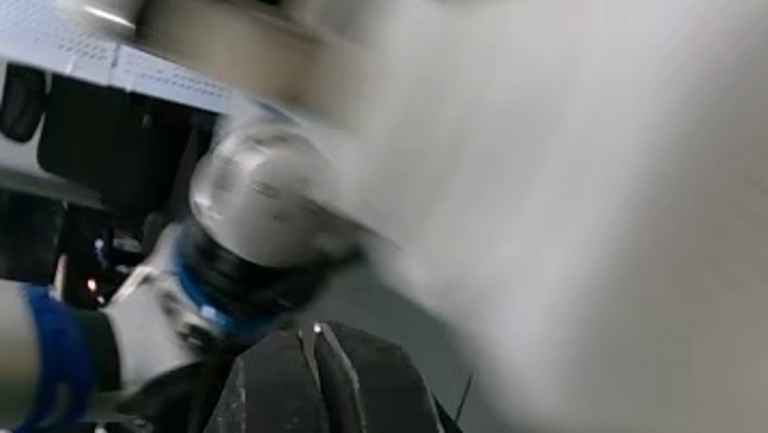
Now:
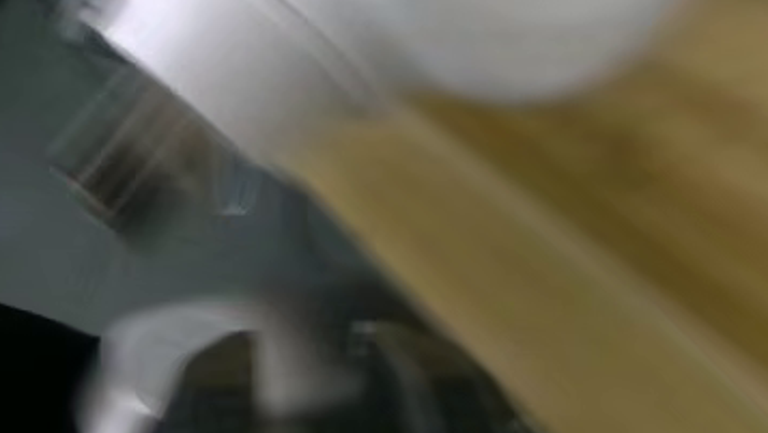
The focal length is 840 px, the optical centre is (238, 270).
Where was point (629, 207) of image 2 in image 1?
out of view
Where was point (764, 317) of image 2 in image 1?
out of view
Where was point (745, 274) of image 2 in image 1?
out of view
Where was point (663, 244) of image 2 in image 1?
out of view
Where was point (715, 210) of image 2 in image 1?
out of view
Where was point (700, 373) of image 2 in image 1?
out of view
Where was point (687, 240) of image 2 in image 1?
out of view
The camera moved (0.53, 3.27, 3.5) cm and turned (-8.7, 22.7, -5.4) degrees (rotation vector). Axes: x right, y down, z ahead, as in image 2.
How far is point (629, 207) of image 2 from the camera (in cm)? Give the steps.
In image 1: out of view, so can't triangulate
Depth ≈ 26.2 cm
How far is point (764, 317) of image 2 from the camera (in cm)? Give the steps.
In image 1: out of view, so can't triangulate
Depth ≈ 22.6 cm
